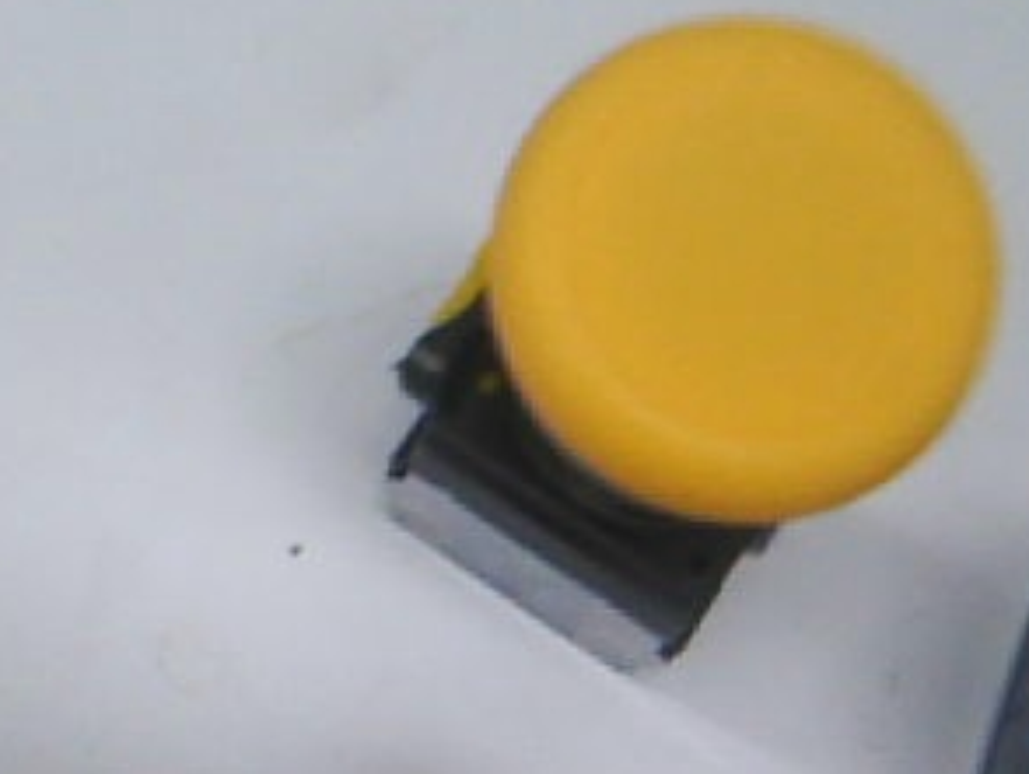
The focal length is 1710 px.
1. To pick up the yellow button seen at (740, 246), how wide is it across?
1.5 in
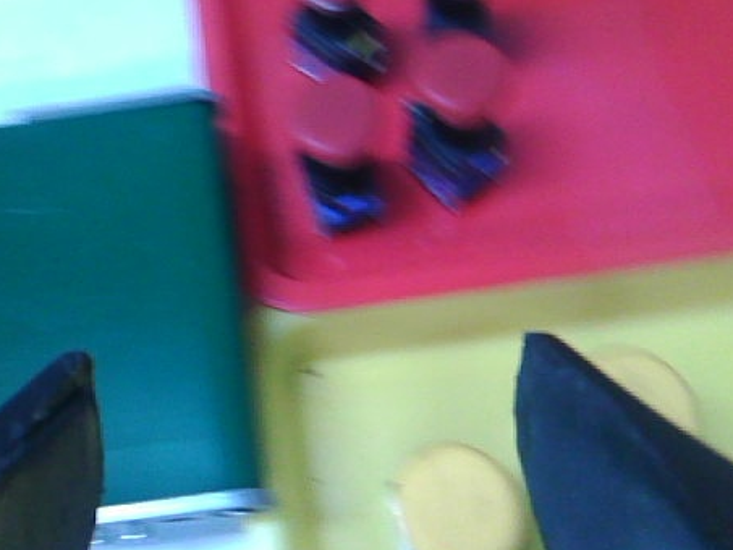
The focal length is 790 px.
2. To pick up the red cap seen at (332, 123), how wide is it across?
1.2 in
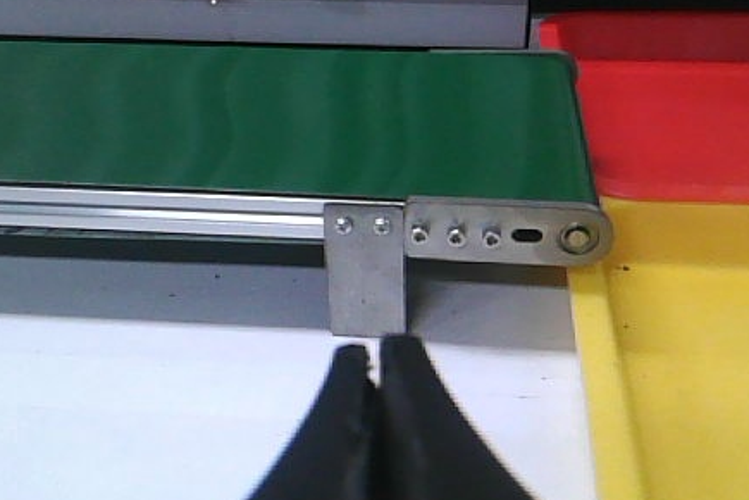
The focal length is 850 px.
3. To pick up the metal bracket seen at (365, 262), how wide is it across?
1.3 in
